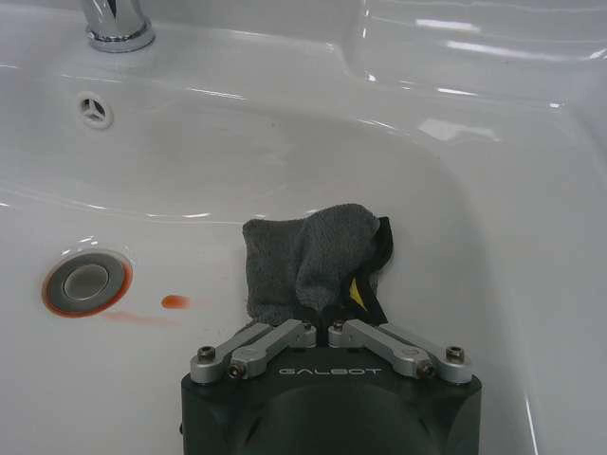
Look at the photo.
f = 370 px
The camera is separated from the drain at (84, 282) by 29.7 cm.
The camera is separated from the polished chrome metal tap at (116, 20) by 27.1 cm.
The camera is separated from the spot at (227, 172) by 28.9 cm.
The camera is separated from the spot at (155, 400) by 24.7 cm.
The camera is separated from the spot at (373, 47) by 27.9 cm.
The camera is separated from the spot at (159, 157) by 29.0 cm.
